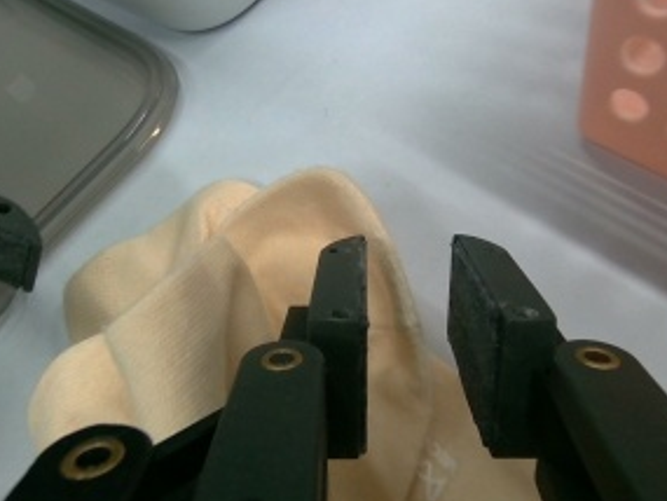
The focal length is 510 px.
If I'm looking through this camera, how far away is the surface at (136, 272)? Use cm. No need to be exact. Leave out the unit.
16
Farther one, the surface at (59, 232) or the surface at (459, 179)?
surface at (59, 232)
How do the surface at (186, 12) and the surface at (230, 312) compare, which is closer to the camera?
surface at (230, 312)
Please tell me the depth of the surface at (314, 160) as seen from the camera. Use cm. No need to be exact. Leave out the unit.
17
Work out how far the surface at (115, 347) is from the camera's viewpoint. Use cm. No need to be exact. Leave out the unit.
12
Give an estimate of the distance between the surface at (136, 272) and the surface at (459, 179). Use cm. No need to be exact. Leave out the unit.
10
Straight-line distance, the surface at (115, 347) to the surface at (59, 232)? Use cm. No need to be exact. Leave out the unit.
9
